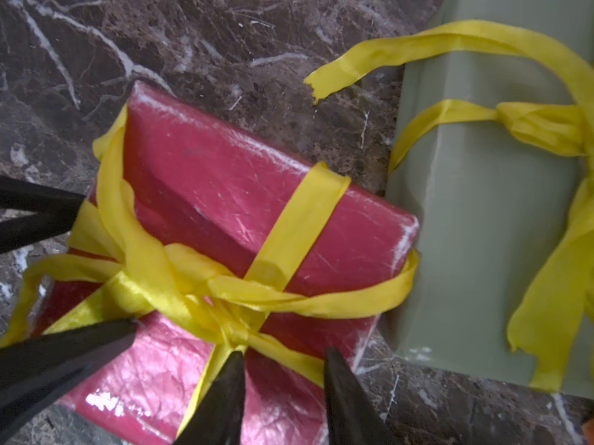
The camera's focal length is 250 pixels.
Input: Reading the camera's view from left to right, is the gripper reached after the tied yellow ribbon bow at pixel (548,323)?
Output: no
Input: Is a small leftward camera yaw a good way to centre the tied yellow ribbon bow at pixel (548,323)?
Output: no
